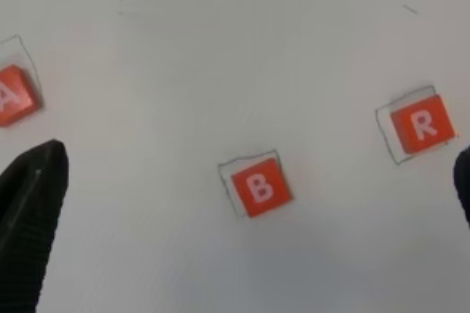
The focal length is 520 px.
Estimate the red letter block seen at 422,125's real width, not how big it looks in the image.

3.1 cm

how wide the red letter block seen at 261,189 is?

3.1 cm

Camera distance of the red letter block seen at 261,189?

32.7 cm

